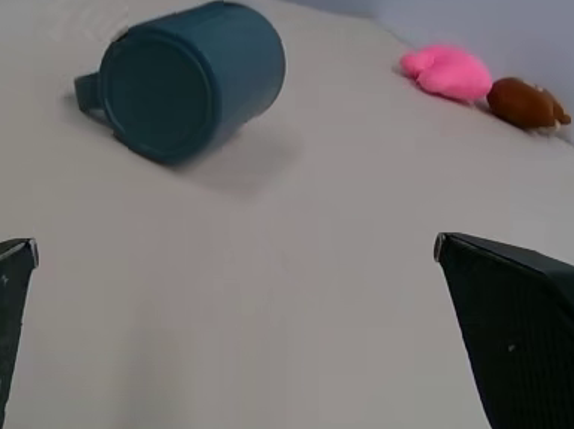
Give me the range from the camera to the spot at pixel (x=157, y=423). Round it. 0.19 m
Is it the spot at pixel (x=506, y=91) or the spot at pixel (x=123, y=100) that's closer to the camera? the spot at pixel (x=123, y=100)
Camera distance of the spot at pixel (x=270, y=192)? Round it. 0.35 m
